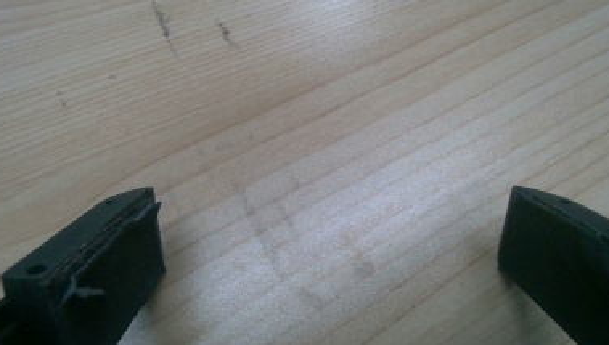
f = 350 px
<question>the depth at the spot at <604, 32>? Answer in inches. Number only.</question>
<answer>5.6</answer>
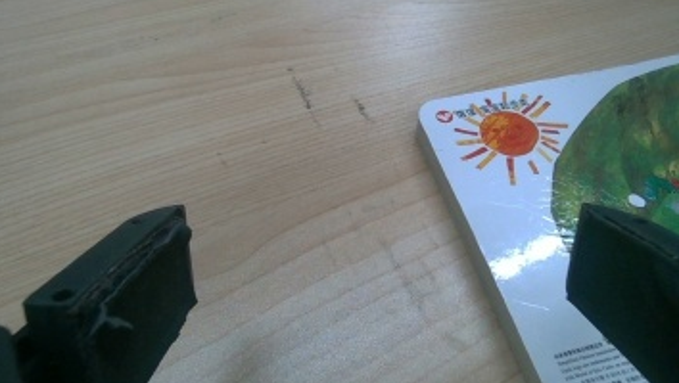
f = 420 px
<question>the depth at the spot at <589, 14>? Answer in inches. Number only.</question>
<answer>9.0</answer>
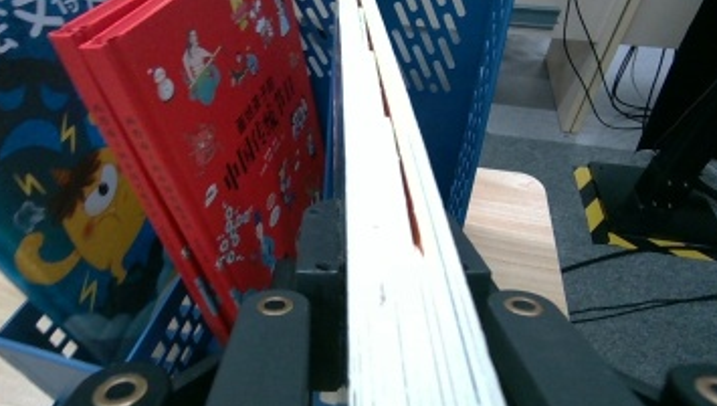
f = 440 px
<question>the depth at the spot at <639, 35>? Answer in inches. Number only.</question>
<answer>53.2</answer>
